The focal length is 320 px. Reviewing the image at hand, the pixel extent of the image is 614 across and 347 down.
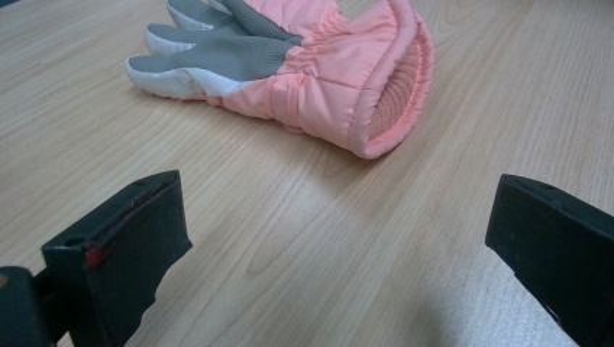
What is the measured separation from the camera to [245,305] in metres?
0.122

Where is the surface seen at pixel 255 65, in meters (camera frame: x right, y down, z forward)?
(-0.029, -0.061, 0.176)

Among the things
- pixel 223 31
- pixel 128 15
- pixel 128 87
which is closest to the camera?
pixel 223 31

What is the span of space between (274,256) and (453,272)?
7.2cm

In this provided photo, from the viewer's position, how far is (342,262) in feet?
0.424

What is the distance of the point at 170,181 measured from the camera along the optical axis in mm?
82

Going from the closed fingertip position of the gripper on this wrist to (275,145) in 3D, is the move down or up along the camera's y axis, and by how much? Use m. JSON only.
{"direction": "up", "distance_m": 0.023}

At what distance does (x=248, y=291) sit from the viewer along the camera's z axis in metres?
0.126

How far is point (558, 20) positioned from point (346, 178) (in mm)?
212

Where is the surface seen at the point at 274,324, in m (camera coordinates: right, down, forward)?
(-0.012, 0.056, 0.117)

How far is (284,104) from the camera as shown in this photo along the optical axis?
16.5 cm

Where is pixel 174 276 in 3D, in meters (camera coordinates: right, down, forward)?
(-0.056, 0.044, 0.133)

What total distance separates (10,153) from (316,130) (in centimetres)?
19.6

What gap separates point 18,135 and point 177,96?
0.110 m

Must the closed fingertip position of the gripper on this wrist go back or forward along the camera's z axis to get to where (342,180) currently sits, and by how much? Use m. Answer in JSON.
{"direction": "forward", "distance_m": 0.043}

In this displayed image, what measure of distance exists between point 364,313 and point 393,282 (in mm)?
16

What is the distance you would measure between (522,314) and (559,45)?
0.192 m

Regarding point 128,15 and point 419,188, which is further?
point 128,15

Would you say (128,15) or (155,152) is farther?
(128,15)

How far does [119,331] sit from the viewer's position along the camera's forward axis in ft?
0.205

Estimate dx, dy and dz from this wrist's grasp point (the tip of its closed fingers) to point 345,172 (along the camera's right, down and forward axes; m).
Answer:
(0.010, -0.008, 0.045)

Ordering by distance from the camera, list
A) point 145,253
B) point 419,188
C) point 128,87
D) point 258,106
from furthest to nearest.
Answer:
1. point 128,87
2. point 258,106
3. point 419,188
4. point 145,253

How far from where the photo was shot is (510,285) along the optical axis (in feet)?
0.382

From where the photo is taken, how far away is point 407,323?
0.368 feet

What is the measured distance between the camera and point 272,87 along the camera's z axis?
0.547 ft

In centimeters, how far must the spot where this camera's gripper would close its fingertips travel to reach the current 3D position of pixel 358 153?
4.0

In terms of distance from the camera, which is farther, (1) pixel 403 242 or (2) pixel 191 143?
(2) pixel 191 143
